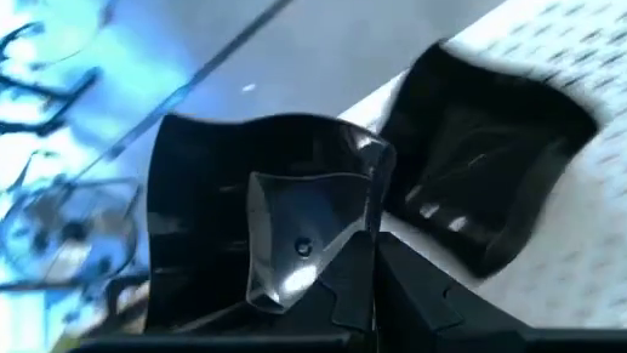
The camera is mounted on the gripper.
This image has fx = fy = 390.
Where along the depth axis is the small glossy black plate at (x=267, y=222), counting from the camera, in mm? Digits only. 140
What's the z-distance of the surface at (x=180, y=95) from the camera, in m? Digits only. 2.235
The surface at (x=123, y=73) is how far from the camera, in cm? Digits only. 267.7
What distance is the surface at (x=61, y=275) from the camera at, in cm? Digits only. 199.9
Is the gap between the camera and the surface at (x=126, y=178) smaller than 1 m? no
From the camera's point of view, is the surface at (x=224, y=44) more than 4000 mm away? no
